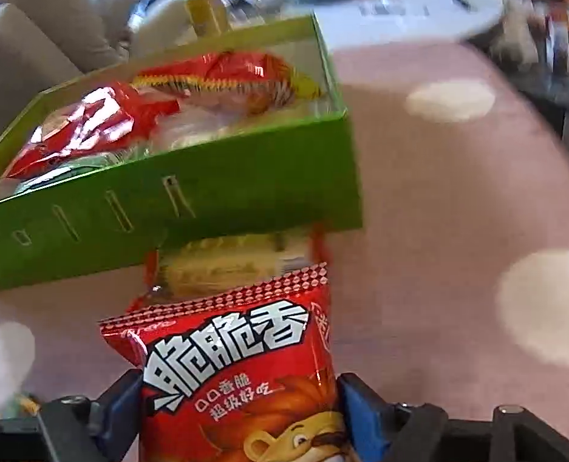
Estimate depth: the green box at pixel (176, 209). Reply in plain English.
Estimated at 9.1 in.

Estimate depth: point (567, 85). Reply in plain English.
Estimated at 26.2 in.

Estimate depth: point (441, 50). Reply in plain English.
Estimated at 15.1 in.

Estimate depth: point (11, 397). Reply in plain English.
Estimated at 8.0 in.

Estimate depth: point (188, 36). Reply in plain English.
Estimated at 38.8 in.

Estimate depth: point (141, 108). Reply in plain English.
Estimated at 12.4 in.

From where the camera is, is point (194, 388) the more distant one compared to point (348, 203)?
no

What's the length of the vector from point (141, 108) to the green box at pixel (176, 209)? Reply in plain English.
It's about 4.9 in.

